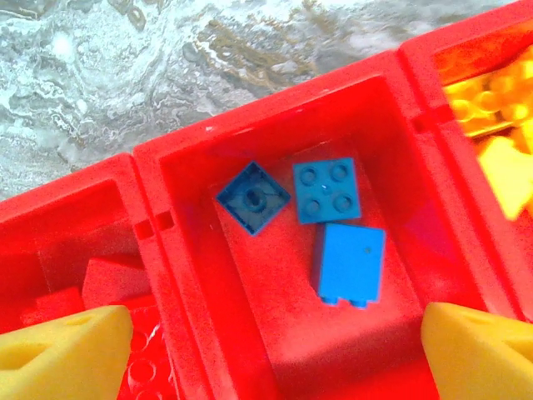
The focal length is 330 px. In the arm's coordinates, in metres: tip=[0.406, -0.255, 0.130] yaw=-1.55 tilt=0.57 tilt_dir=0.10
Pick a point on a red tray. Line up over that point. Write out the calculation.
Red tray: at (200, 137)
Going straight down, the gripper lands at: (284, 279)
Gap right in the picture ≈ -0.033 m
Gap up in the picture ≈ 0.067 m
Picture right, in the arm's axes = (cos(yaw), sin(yaw)) = (cos(-1.55), sin(-1.55)) = (0.021, -1.000)
Picture up, in the arm's axes = (-sin(yaw), cos(yaw)) = (1.000, 0.021)
Move = gap right * picture right + gap up * picture up = -0.033 * (0.021, -1.000) + 0.067 * (1.000, 0.021) = (0.066, 0.034) m
Target = tip + move = (0.406, -0.255) + (0.066, 0.034) = (0.472, -0.221) m
Distance to move = sqrt(0.066^2 + 0.034^2) = 0.074 m
Lined up to begin with (within 0.02 m)? 0.074 >= 0.02, so no
